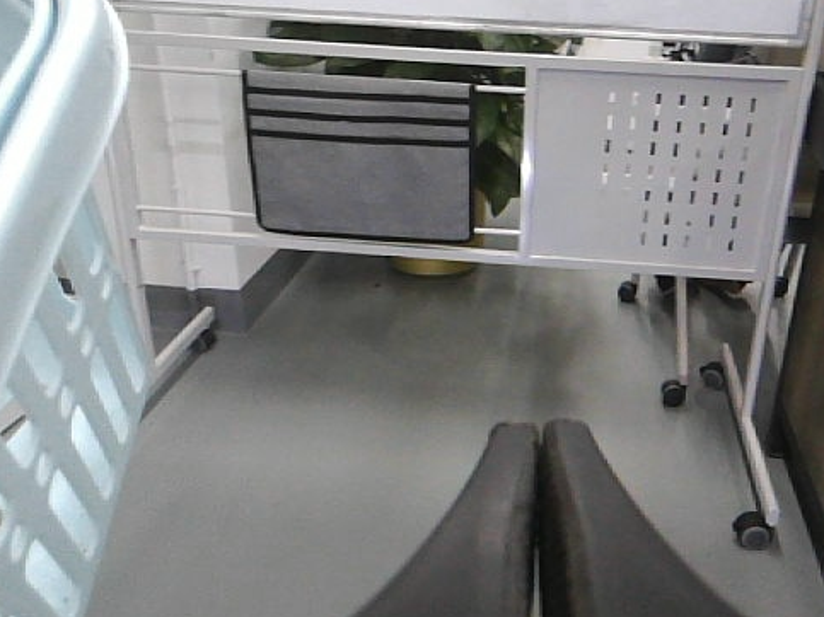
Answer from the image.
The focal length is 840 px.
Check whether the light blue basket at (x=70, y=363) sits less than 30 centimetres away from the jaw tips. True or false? true
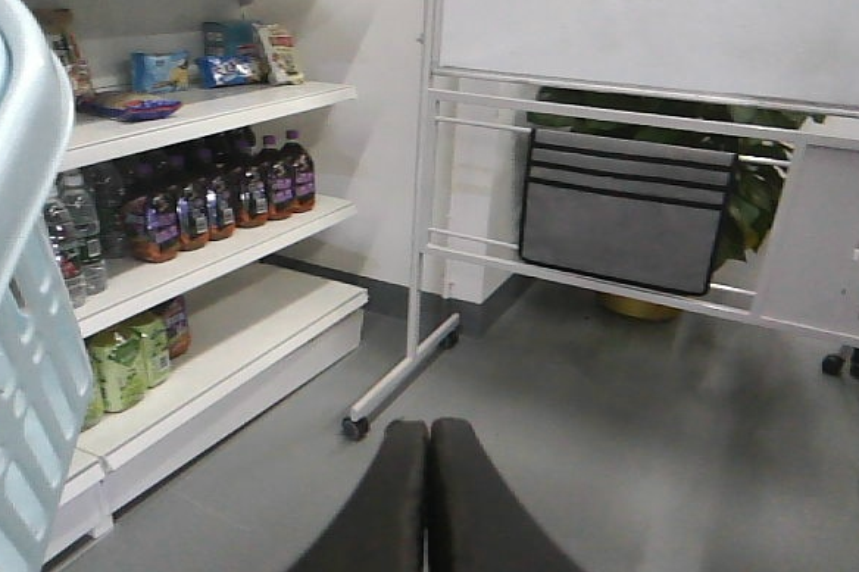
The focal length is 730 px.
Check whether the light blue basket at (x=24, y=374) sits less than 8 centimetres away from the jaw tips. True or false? false
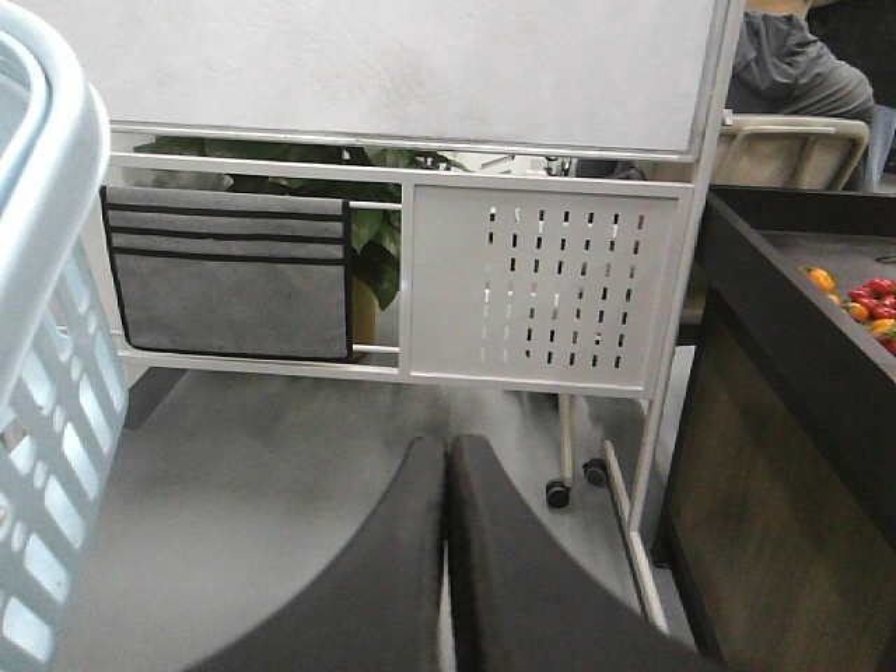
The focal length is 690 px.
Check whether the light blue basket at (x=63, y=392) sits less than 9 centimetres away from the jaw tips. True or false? false
